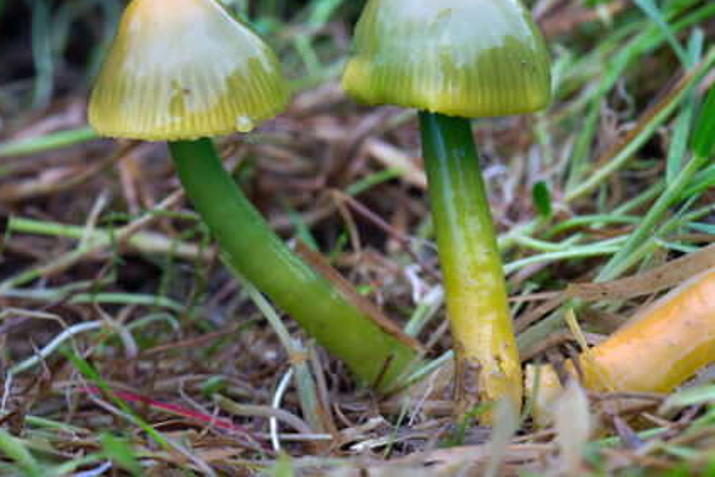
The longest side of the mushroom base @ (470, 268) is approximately 3 centimeters.
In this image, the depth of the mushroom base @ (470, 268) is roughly 12 centimeters.
